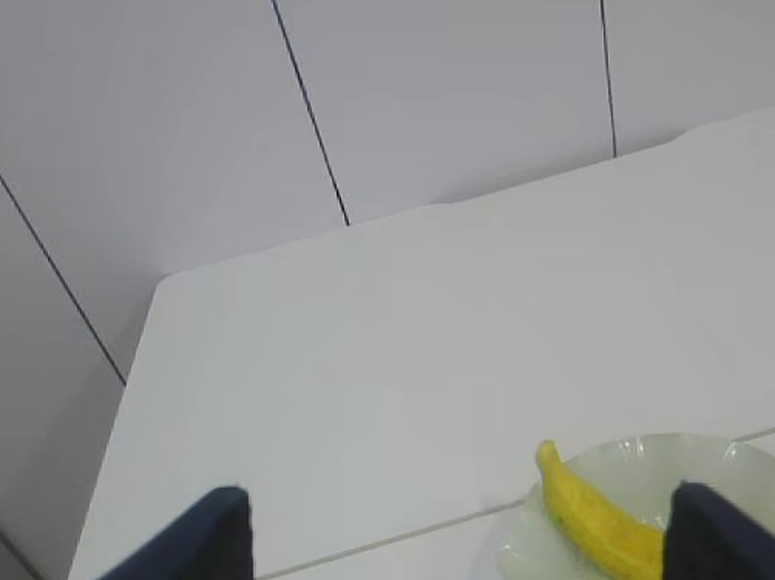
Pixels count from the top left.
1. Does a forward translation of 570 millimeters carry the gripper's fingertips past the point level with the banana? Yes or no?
yes
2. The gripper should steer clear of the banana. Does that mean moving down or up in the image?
up
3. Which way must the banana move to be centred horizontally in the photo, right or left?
left
